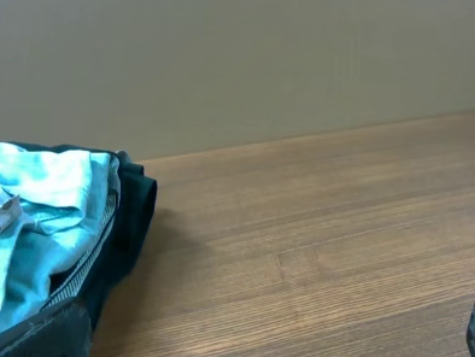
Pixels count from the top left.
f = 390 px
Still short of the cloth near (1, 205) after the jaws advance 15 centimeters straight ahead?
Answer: no
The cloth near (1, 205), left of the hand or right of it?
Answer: left
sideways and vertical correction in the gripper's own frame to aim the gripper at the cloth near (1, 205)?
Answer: left by 15.9 centimeters, down by 3.8 centimeters
